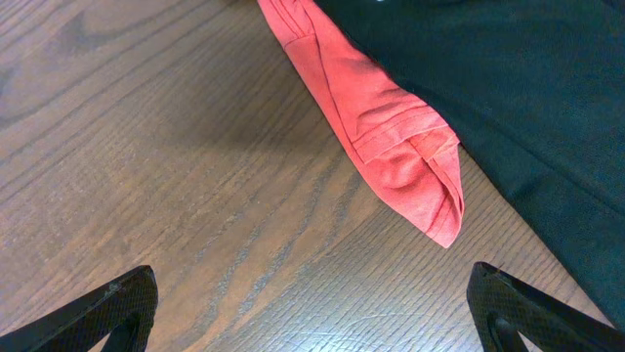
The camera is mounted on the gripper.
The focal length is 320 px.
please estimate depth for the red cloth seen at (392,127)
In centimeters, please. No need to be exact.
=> About 21 centimeters
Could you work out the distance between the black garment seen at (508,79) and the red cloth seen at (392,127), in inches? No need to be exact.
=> About 4 inches
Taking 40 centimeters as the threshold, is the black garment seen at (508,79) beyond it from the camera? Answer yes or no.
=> No
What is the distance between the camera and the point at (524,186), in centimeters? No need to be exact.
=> About 22 centimeters
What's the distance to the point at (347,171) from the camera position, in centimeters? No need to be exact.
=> About 23 centimeters
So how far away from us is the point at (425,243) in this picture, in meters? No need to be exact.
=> About 0.22 meters
